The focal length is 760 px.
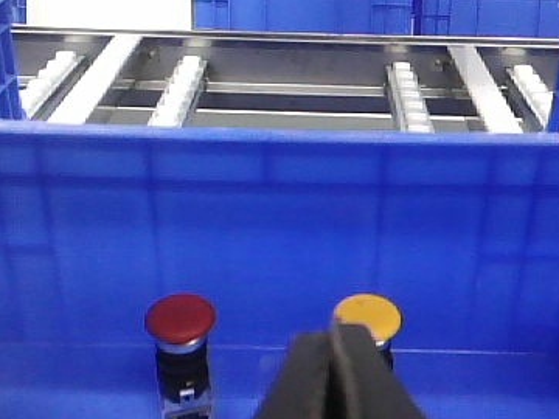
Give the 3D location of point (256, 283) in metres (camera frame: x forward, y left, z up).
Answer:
(0.495, 0.014, -0.047)

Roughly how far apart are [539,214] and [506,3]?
1.462 meters

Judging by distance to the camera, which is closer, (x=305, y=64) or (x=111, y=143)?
(x=111, y=143)

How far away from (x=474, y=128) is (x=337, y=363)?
35.29 inches

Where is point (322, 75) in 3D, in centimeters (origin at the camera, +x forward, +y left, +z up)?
(112.6, -6.3, 20.0)

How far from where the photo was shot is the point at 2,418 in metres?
0.475

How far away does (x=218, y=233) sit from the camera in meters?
0.477

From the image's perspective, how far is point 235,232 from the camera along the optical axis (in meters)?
0.476

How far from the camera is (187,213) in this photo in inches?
18.53

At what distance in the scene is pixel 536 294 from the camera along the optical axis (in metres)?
0.494

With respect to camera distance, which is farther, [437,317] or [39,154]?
[437,317]

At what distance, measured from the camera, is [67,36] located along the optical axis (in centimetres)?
111.0

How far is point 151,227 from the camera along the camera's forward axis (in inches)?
18.77

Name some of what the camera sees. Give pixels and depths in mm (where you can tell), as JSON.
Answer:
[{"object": "red button", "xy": [180, 320], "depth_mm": 435}, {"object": "yellow button", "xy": [367, 317]}]

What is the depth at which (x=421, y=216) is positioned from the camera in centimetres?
46.7

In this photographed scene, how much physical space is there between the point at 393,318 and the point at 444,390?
9.1 cm

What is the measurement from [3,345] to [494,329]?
0.327 meters

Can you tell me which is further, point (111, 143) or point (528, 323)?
point (528, 323)
